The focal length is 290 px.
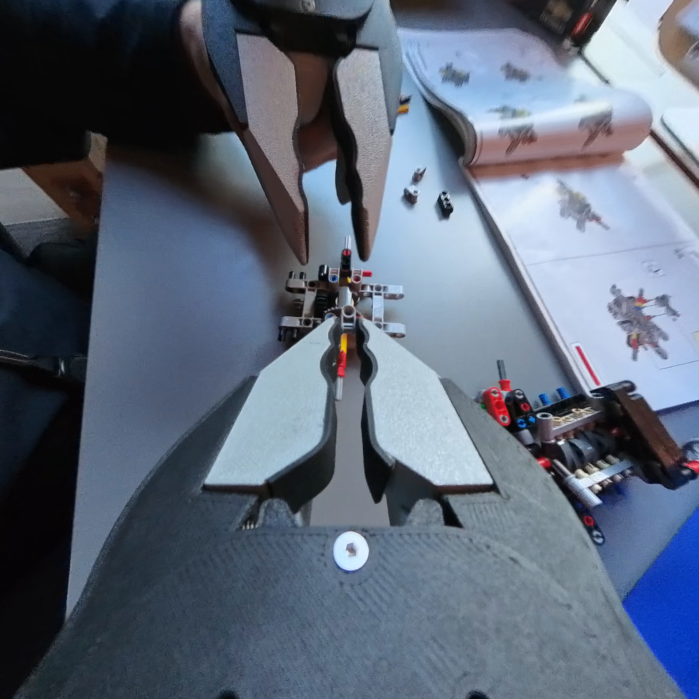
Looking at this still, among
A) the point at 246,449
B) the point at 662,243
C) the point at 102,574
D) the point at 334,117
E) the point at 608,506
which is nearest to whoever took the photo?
the point at 102,574

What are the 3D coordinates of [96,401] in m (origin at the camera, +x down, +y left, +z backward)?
(0.033, 0.161, -0.186)

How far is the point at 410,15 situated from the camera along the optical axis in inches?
16.22

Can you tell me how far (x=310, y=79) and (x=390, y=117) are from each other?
54 mm

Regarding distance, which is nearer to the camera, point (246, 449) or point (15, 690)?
point (246, 449)

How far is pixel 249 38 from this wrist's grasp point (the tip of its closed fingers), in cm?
13.7

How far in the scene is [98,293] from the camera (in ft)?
0.705

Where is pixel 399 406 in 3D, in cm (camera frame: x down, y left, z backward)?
(1.7, -1.4, -8.5)

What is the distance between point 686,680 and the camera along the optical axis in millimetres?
117

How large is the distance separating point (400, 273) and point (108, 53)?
0.875 ft

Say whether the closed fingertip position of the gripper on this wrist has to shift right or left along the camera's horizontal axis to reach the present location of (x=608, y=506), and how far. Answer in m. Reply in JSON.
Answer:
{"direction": "right", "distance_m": 0.164}

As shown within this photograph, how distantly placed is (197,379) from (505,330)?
22.9cm

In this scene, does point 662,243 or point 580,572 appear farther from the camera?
point 662,243

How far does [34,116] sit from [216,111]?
0.171 metres

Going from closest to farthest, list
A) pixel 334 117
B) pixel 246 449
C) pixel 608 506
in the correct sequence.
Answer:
pixel 246 449, pixel 334 117, pixel 608 506

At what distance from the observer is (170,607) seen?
0.142 ft

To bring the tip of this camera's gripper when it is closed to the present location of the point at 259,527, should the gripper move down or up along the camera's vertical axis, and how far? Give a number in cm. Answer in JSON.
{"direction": "down", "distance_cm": 4.9}

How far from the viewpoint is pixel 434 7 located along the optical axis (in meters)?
0.428

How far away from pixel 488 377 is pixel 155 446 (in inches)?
8.88

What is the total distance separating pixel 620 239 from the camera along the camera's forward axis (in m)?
0.269

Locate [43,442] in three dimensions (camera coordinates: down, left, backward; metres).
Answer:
(0.066, 0.216, -0.207)

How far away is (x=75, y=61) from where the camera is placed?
0.713 ft

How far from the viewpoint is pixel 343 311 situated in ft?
0.502

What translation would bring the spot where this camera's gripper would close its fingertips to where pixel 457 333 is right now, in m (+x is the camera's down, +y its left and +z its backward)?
(0.002, -0.083, -0.072)

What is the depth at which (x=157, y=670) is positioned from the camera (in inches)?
1.50

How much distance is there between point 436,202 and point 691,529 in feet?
0.965

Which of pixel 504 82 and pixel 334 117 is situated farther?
pixel 504 82
